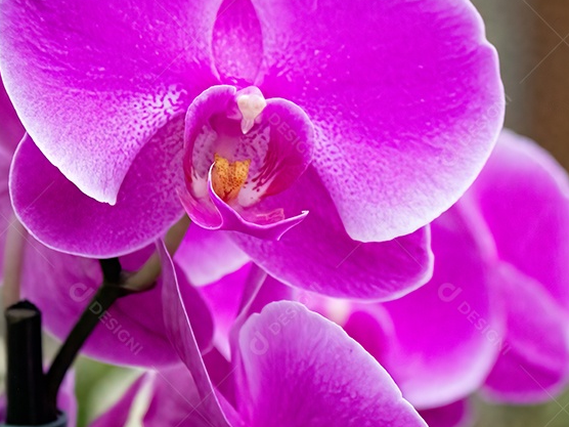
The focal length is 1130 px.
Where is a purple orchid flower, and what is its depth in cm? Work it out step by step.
Position in the image: (244, 87)
Edge pixels: (1, 25), (491, 144)
Span in the image = √((491 − 1)² + (144 − 25)²) = 504 px
True span ≈ 9.2 cm
Distance from the camera = focal length × true span / span in the image = 1130 × 9.2 / 504 = 20.6 cm
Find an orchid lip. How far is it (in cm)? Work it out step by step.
Position in the image: (242, 159)
Edge pixels: (228, 228), (256, 87)
Span in the image = √((256 − 228)² + (228 − 87)²) = 144 px
True span ≈ 2.7 cm
Distance from the camera = focal length × true span / span in the image = 1130 × 2.7 / 144 = 21.2 cm
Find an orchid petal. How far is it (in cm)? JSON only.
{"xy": [377, 73], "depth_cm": 20.7}
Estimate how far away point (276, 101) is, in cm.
20.6
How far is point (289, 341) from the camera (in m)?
0.206
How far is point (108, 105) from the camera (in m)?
0.203
